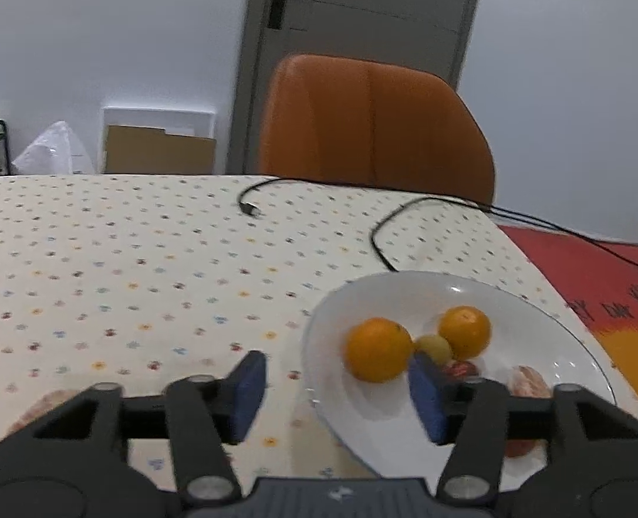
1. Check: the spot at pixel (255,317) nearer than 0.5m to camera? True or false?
true
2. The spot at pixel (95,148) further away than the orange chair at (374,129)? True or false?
true
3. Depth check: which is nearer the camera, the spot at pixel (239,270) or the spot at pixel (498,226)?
the spot at pixel (239,270)
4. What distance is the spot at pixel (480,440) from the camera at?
roughly 0.073m
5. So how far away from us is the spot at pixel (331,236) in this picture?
roughly 0.434m
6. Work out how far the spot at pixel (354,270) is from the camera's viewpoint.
roughly 0.386m
